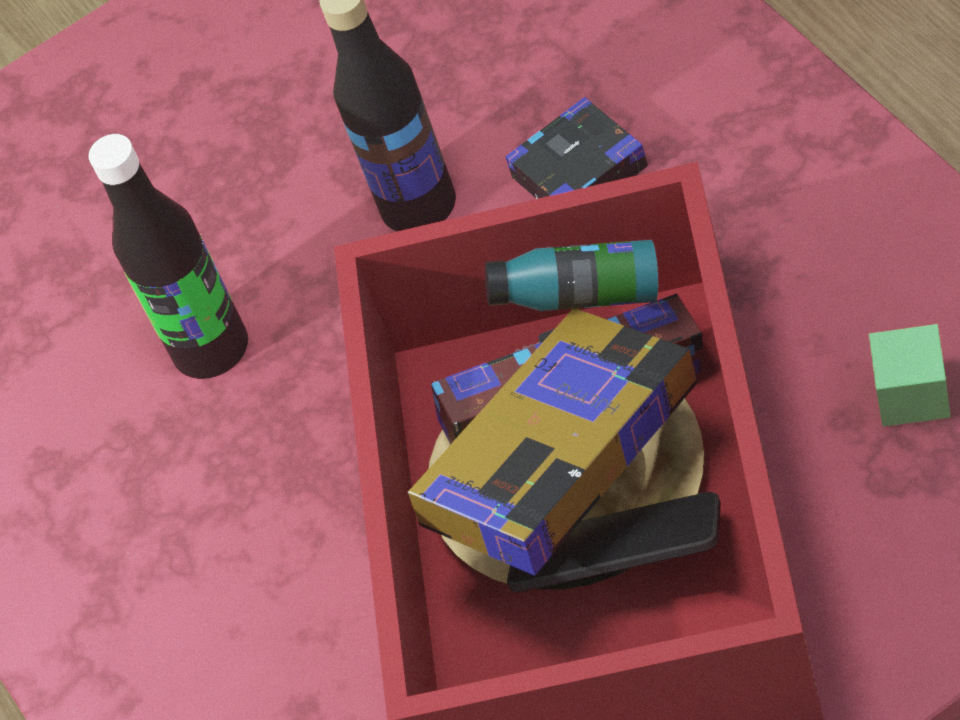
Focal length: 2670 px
Operator: Find the depth of the box located at (576,153).
(A) 3.43 metres
(B) 1.99 metres
Robot: (B) 1.99 metres
Operator: Looking at this photo, what's the depth of the phone located at (628,541)?
(A) 1.15 metres
(B) 0.76 metres
(C) 0.50 metres
(D) 1.76 metres
Robot: (D) 1.76 metres
Operator: From this vantage point, how far off is the spot at (536,191)?
(A) 3.21 metres
(B) 2.00 metres
(C) 1.24 metres
Robot: (B) 2.00 metres
Operator: Is the spot at (720,111) set back farther from the camera than the spot at (522,532)?
(A) Yes
(B) No
Robot: (A) Yes
Operator: So which is further, the spot at (637,347) or the spot at (499,45)?
(A) the spot at (637,347)
(B) the spot at (499,45)
Robot: (B) the spot at (499,45)
Operator: How far is the spot at (590,77) beyond the spot at (586,687) as seen from the camera?
(A) 0.26 metres
(B) 0.43 metres
(C) 0.16 metres
(D) 0.10 metres
Robot: (B) 0.43 metres
